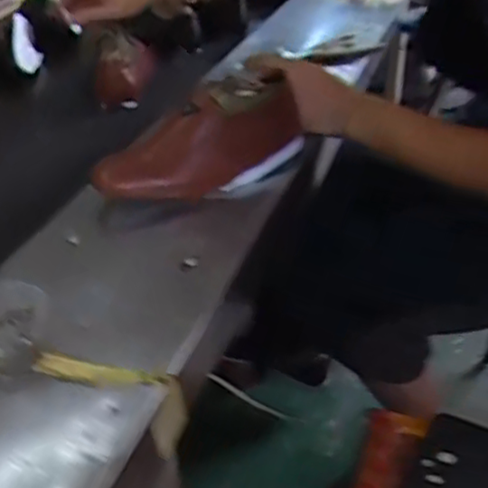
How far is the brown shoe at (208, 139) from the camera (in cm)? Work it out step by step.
Edge pixels: (107, 194), (285, 84)
Physical span across the line of sight ≈ 24.4 cm
Span in the image = √((285 − 107)² + (194 − 84)²) = 209 px
Focal length ≈ 670 px
Distance from the camera = focal length × physical span ÷ span in the image = 670 × 24.4 ÷ 209 = 78.2 cm
